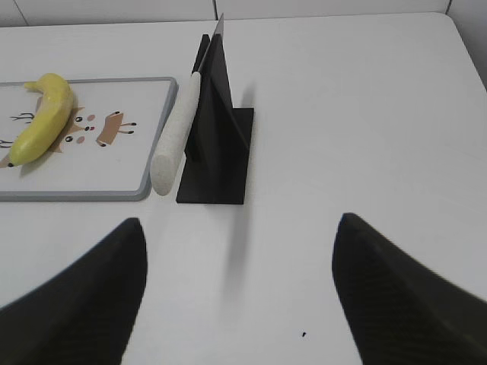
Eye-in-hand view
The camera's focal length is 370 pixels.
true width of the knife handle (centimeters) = 2
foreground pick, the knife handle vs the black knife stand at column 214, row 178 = knife handle
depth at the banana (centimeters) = 46
